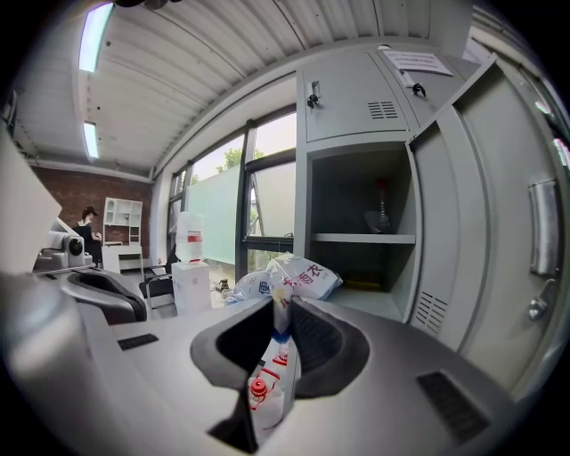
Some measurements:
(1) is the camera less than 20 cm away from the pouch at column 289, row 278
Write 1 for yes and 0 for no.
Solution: 1
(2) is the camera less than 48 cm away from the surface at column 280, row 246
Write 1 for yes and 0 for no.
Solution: 0
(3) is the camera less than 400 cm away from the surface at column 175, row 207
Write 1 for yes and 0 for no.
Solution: 1
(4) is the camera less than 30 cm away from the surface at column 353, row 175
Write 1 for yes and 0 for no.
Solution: 0
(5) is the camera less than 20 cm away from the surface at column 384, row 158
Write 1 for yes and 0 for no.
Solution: 0
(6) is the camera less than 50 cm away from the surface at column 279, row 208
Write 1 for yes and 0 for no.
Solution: 0
